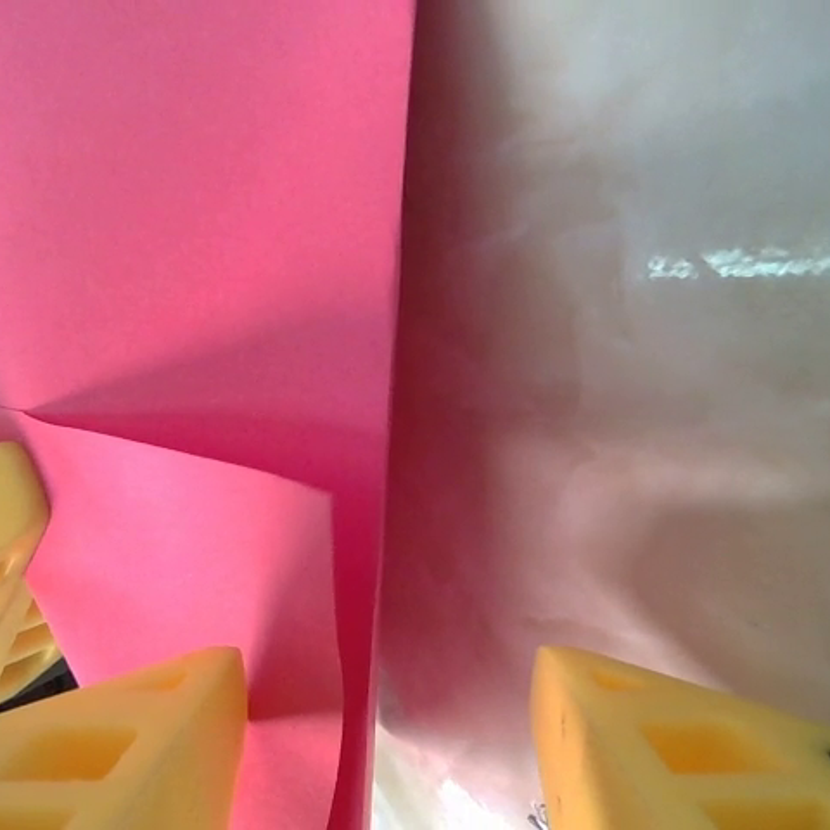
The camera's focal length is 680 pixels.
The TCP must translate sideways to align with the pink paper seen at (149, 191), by 36 mm to the left.
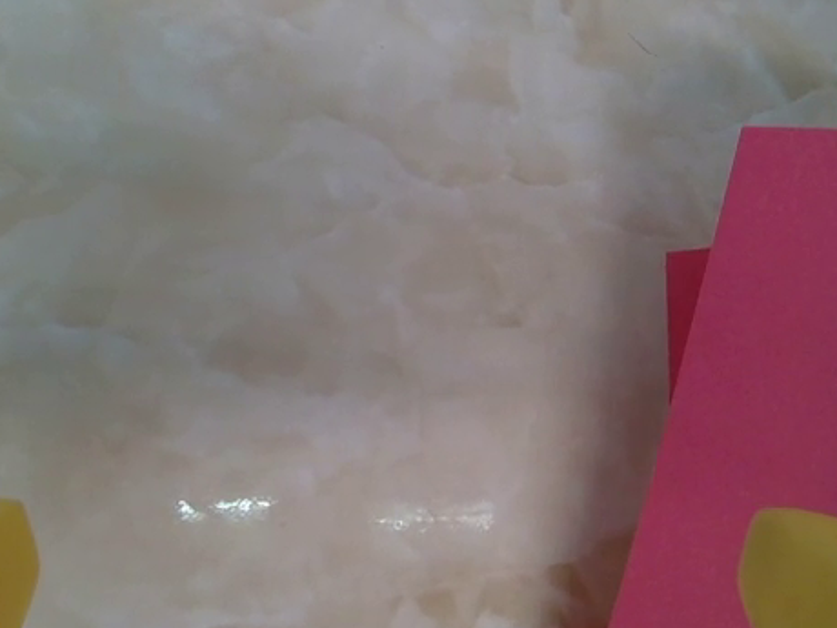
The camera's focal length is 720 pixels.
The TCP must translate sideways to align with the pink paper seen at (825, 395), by 92 mm to the right.
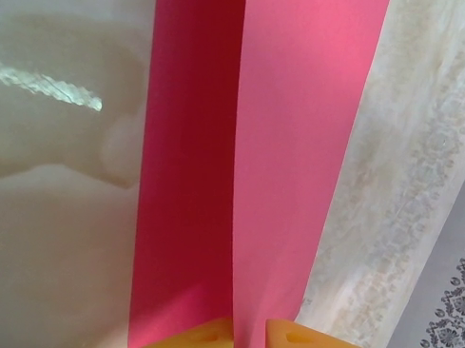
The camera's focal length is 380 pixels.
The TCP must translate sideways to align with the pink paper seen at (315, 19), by 15 mm to the right.
